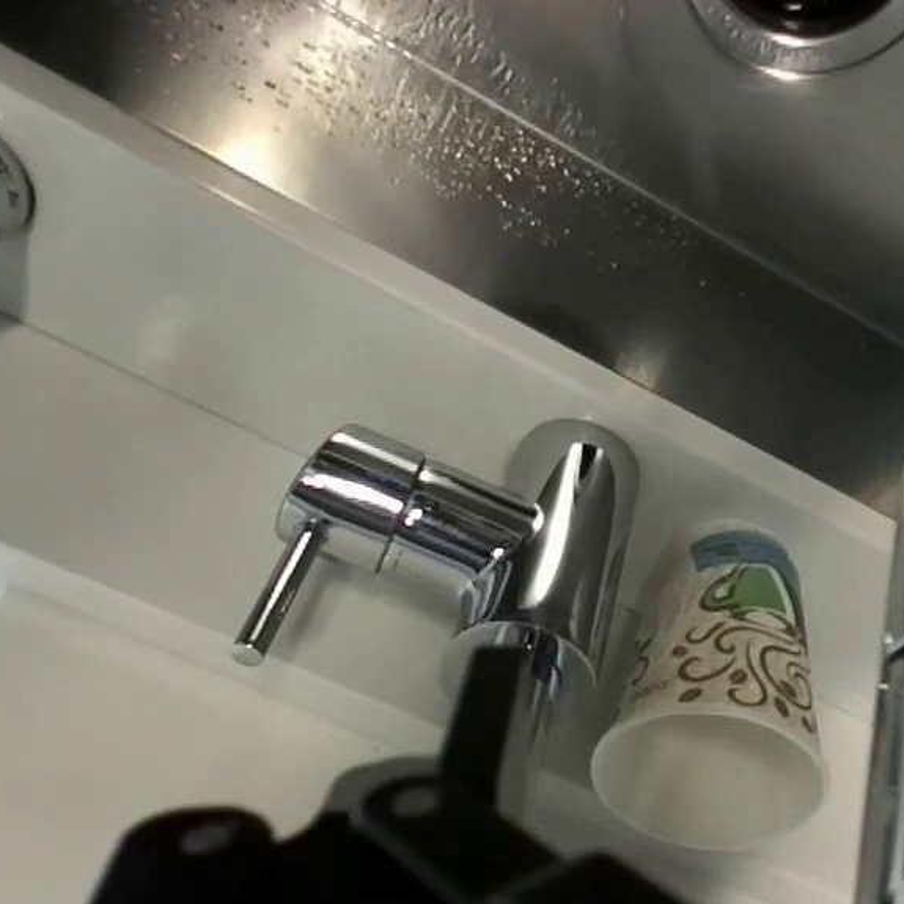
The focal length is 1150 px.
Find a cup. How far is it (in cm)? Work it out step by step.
Pixel: (705, 764)
Edges: (684, 845), (785, 552)
Size in pixels = sqrt((785 - 684)^2 + (845 - 552)^2) = 310 px
True size: about 12.5 cm
Distance from the camera = focal length * true size / size in pixels = 1150 * 12.5 / 310 = 46.4 cm
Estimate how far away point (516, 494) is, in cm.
42.5
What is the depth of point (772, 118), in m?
0.56
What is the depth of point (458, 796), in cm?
11.5
